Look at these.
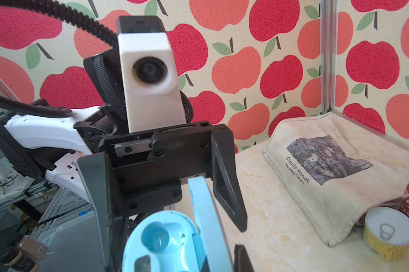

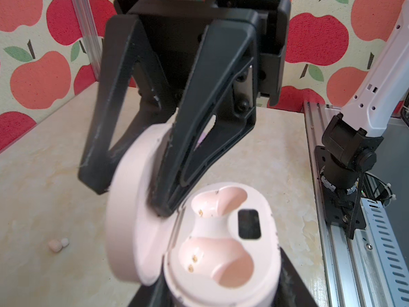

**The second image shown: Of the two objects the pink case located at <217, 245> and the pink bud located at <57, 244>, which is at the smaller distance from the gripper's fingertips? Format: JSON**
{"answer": "pink case"}

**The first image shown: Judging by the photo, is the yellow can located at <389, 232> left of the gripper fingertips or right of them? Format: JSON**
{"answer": "right"}

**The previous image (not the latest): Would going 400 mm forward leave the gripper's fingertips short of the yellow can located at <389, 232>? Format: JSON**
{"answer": false}

